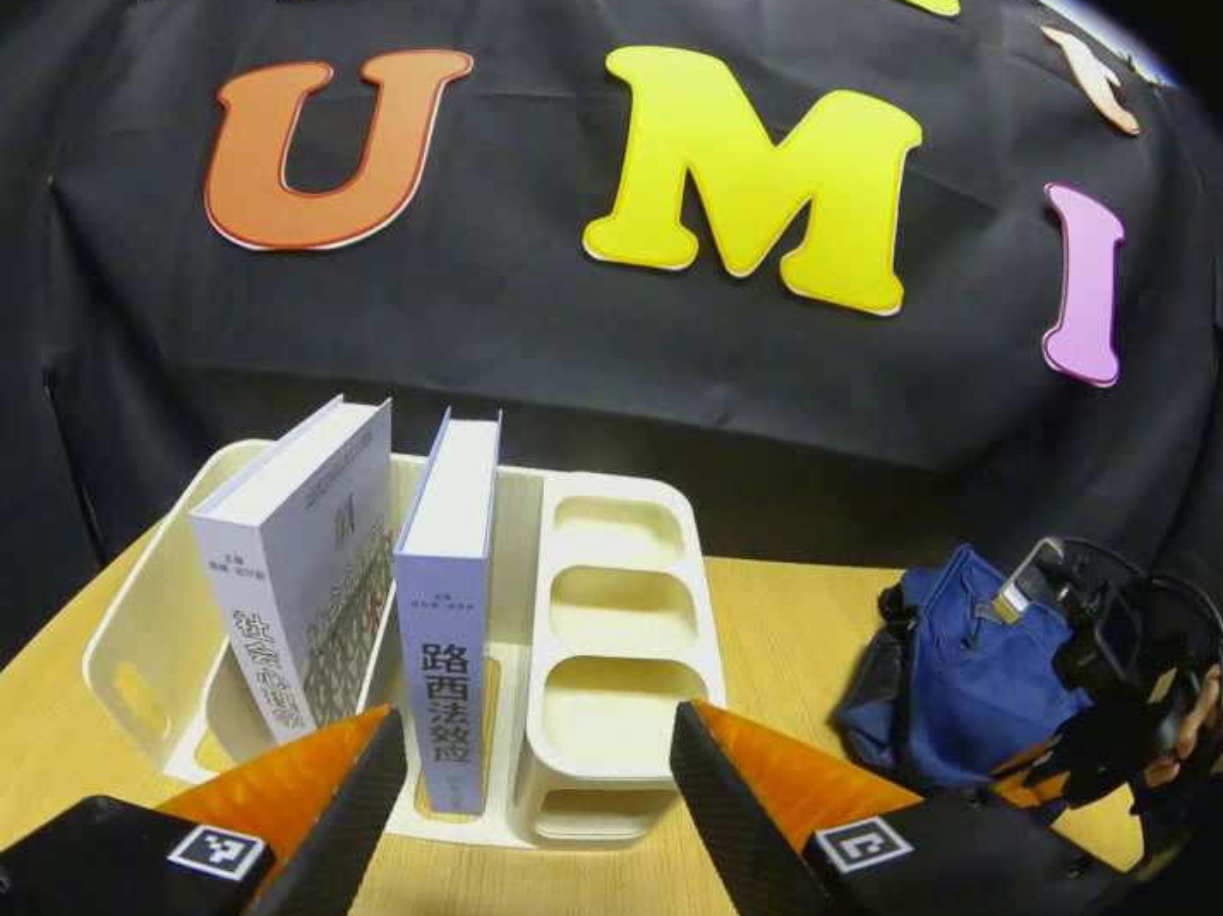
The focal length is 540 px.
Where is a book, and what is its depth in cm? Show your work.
Pixel: (446, 539)
Opposite edges: (398, 609), (487, 613)
Size in pixels = sqrt((487 - 398)**2 + (613 - 609)**2) = 89 px
Physical size ~ 3.0 cm
Distance from the camera = focal length * physical size / size in pixels = 540 * 3.0 / 89 = 18.2 cm
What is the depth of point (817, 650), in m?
0.44
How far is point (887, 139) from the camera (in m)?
0.35
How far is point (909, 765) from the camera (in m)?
0.28
